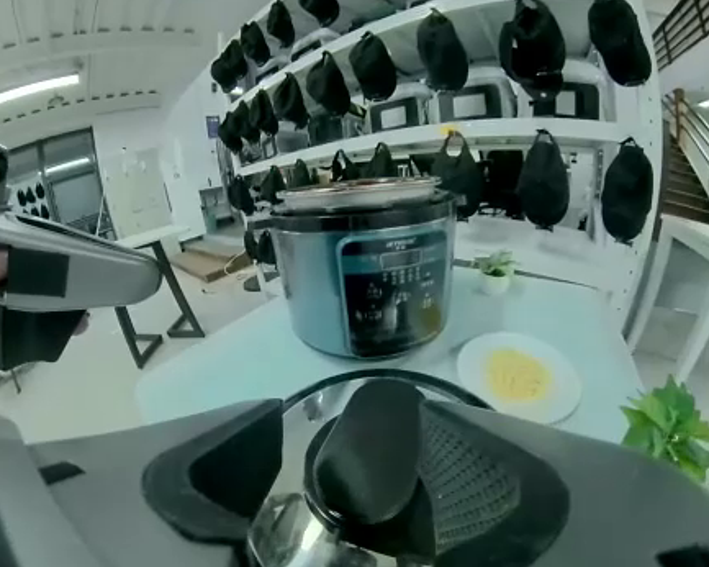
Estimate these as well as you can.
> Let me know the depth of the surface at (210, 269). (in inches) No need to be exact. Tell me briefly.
In camera coordinates, the surface at (210, 269) has a depth of 102 inches.
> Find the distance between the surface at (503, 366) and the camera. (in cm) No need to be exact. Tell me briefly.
From where the picture was taken, the surface at (503, 366) is about 28 centimeters away.
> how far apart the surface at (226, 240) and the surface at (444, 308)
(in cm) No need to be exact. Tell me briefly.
Going straight from the surface at (226, 240) to the surface at (444, 308) covers 386 centimeters.
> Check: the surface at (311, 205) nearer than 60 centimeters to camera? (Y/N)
Y
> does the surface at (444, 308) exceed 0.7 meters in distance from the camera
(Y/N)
N
